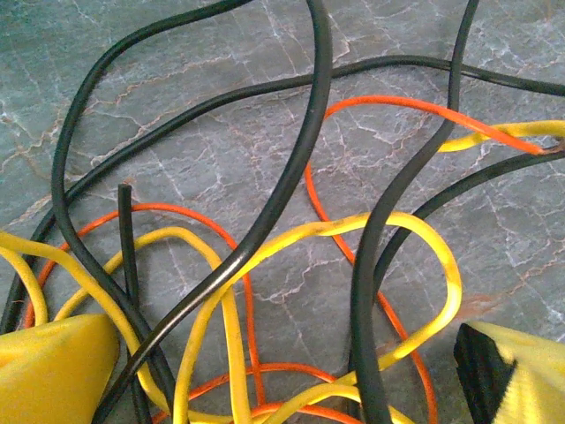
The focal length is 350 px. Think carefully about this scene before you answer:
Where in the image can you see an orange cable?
[397, 102]

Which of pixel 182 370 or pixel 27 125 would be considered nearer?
pixel 182 370

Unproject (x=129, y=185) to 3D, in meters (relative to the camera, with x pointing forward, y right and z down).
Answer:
(0.100, -0.043, -0.008)

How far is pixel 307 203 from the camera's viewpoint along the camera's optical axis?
0.107 meters

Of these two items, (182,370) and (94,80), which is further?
(94,80)

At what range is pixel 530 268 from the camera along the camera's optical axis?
103 millimetres

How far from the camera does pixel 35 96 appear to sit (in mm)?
113

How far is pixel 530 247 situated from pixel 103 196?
0.430ft

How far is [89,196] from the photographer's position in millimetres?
105

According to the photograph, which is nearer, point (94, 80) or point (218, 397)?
point (218, 397)

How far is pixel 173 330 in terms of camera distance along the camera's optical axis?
0.314 ft

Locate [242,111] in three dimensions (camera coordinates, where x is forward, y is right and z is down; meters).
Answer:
(0.114, -0.012, -0.033)

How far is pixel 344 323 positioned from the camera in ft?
0.320

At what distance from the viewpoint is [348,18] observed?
0.125m

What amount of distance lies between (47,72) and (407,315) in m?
0.139

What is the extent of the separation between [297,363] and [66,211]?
0.079m

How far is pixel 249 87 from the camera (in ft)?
0.377
